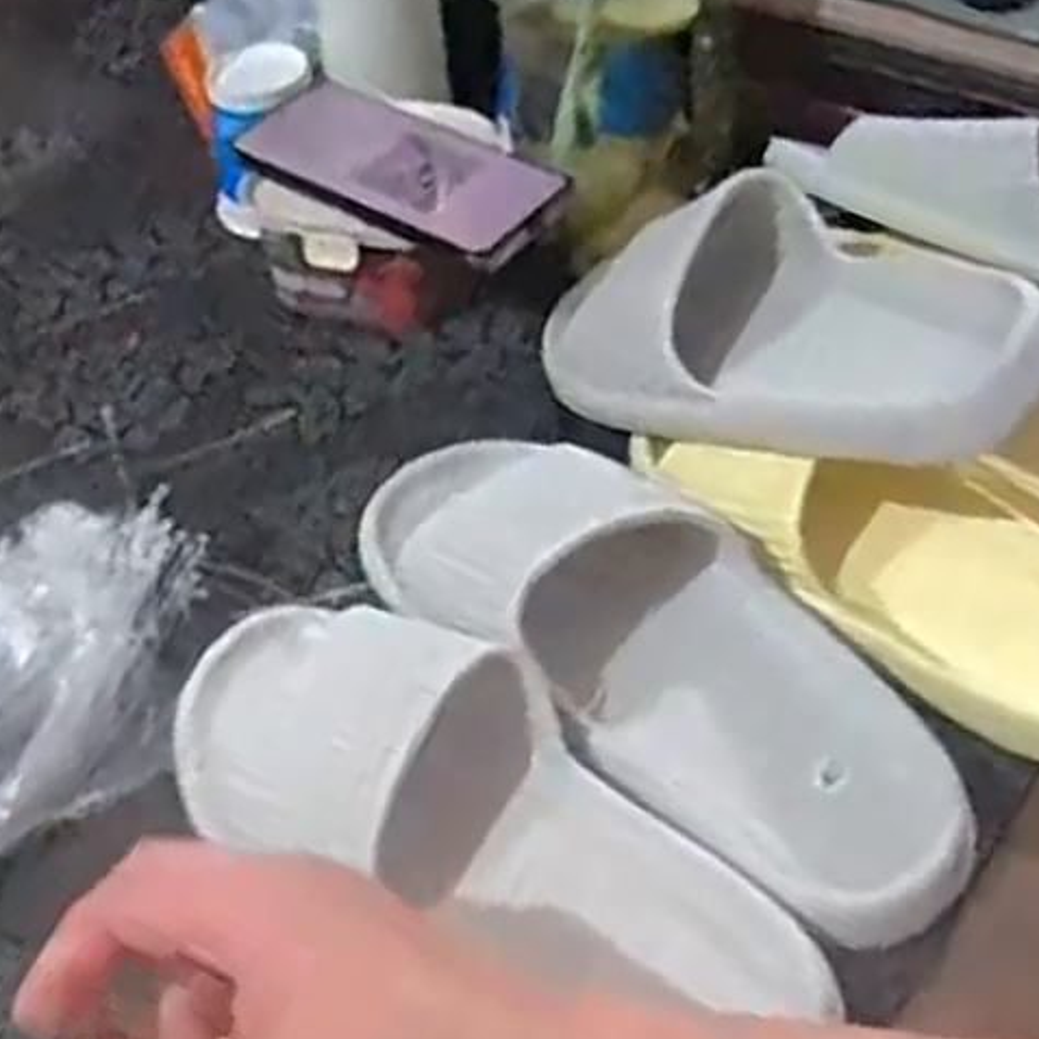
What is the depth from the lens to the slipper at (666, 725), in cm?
56.9
